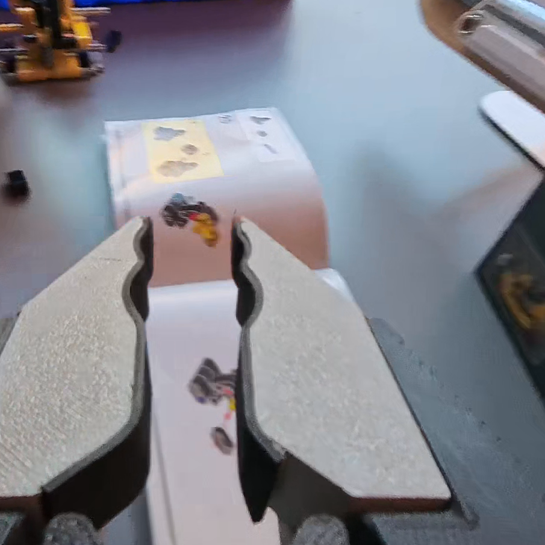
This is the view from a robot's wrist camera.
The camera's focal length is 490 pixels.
### I need to know: is the spot at 375,124 nearer the camera than the spot at 486,445 is? True or false?
false

### what's the real distance the spot at 221,414 to the spot at 486,445
11.9 cm

### What is the distance between the camera and the spot at 330,74?
37.6 cm

### What's the camera depth reading for the spot at 93,407?
7.2 cm

### In terms of depth, which comes first from the camera: the spot at 515,18 or the spot at 221,37?
the spot at 515,18

### Camera distance of the spot at 221,414?
18.1 cm

